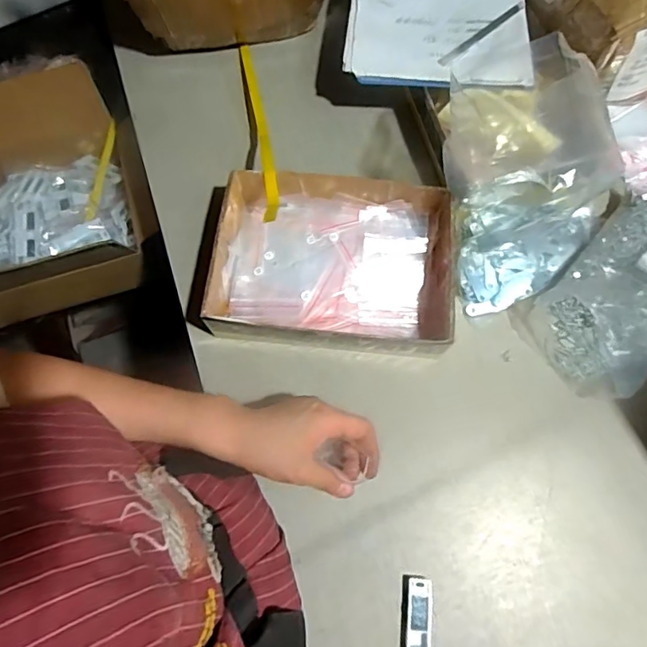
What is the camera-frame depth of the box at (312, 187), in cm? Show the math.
Edges: (210, 260), (453, 260)
True size across the view ≈ 26.9 cm
Size in pixels = 453 - 210 = 243 px
Focal length ≈ 520 px
Depth = focal length * true size / size in pixels = 520 * 26.9 / 243 = 57.6 cm
